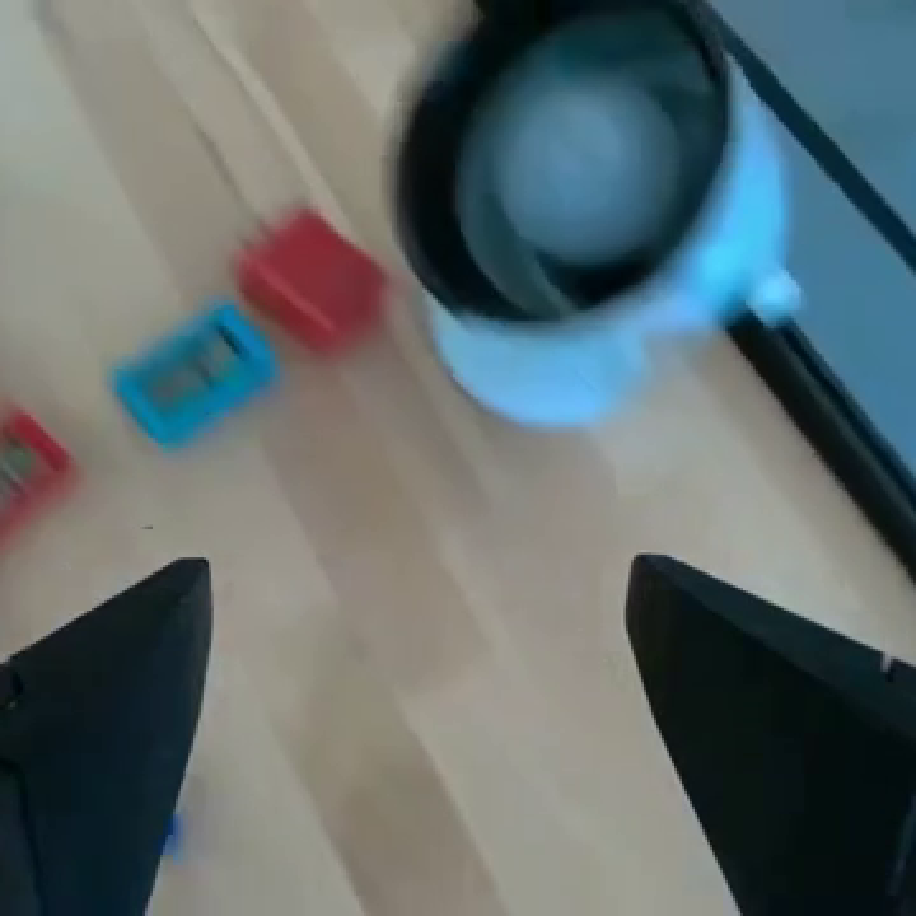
- Poking the red clock-faced block at (309, 278) so it moves away from the image's vertical centre line: right or left side?
- right
- Suppose two copies of the blue block at (207, 370) slid sideways at the same speed in opposite directions. Which way, right or left, is the one that exits the photo first going?
- left
